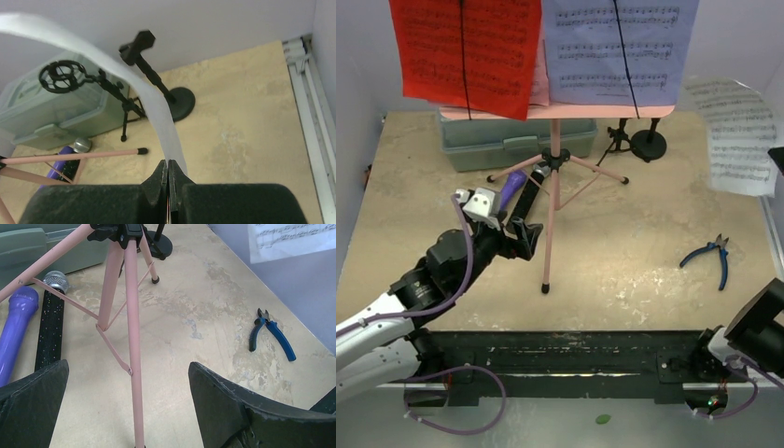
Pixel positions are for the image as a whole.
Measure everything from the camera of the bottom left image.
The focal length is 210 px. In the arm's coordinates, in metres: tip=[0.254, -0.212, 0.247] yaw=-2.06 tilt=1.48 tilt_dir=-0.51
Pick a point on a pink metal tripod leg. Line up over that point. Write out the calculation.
Pink metal tripod leg: at (134, 334)
Spot straight below the gripper: (98, 432)
Gap right in the image ≈ 0.018 m
Gap up in the image ≈ 0.077 m
Image right, in the arm's axes = (cos(yaw), sin(yaw)) = (cos(-2.06), sin(-2.06)) = (-0.470, -0.883)
Image up, in the arm's axes = (-sin(yaw), cos(yaw)) = (0.883, -0.470)
Move = gap right · image right + gap up · image up = 0.018 · (-0.470, -0.883) + 0.077 · (0.883, -0.470) = (0.060, -0.052) m
Goal = tip + move = (0.254, -0.212) + (0.060, -0.052) = (0.314, -0.264) m
Distance to move = √(0.060² + (-0.052)²) = 0.079 m
Lined up already (within 0.02 m)? 0.079 ≥ 0.02, so no
